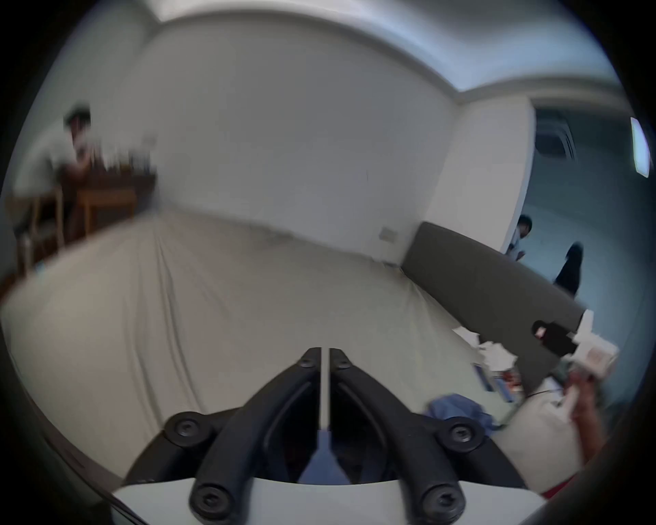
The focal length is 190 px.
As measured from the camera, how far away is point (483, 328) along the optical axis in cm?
83.9

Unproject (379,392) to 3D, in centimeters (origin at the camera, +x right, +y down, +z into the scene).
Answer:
(2.0, 5.0, 6.3)

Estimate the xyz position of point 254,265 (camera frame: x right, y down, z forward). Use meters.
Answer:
(-0.318, 0.008, 0.795)

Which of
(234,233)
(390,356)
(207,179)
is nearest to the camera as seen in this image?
(390,356)

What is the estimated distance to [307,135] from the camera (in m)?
1.189

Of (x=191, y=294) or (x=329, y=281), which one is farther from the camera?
(x=329, y=281)

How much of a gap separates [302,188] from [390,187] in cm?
70.3

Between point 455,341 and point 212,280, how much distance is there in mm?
1104

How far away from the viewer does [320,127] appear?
1182 mm

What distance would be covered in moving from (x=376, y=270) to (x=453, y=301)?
23.99 inches

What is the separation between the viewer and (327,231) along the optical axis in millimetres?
1498

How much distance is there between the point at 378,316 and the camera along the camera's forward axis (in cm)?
78.4

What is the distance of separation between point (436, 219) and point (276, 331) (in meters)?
1.602

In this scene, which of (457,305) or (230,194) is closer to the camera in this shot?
(457,305)

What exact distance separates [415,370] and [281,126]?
61.74 inches

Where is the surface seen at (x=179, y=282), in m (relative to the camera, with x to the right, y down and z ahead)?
(-0.459, 0.058, 0.484)

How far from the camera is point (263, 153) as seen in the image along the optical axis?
118.2 cm

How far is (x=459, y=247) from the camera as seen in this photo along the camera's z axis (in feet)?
3.842

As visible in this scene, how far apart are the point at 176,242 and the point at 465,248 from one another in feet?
5.447

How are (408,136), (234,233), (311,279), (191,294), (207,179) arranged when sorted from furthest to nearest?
(408,136) → (207,179) → (234,233) → (311,279) → (191,294)

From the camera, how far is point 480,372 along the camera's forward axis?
0.596 metres

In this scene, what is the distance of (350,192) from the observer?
141.0 centimetres

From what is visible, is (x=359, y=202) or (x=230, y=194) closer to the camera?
(x=230, y=194)
